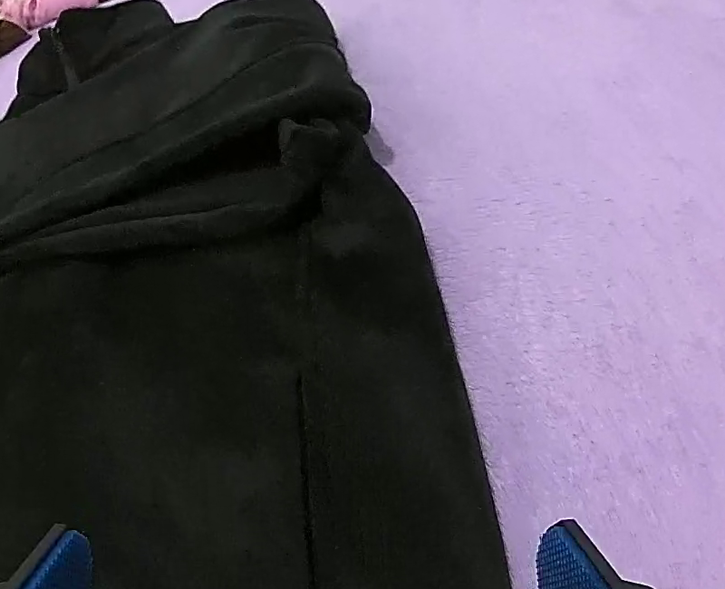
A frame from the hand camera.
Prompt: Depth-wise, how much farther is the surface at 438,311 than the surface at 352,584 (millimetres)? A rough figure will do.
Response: 58 millimetres

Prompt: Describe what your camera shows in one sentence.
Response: A black, soft-looking garment lies partly folded on a fuzzy light purple surface, with two blue-padded gripper fingertips at the bottom edge and something pink in the top left corner.

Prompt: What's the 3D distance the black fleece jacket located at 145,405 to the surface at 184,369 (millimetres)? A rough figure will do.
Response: 24 millimetres

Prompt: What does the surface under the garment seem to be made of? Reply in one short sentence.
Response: It seems to be made of soft, plush fabric.

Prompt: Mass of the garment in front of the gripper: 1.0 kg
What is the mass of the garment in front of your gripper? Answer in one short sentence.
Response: The garment has a mass of 1.0 kg.

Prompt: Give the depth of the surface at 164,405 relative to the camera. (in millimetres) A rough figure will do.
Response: 224 millimetres

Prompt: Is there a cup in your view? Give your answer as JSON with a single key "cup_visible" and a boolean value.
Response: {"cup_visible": false}

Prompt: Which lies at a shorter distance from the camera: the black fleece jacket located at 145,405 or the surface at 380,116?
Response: the black fleece jacket located at 145,405

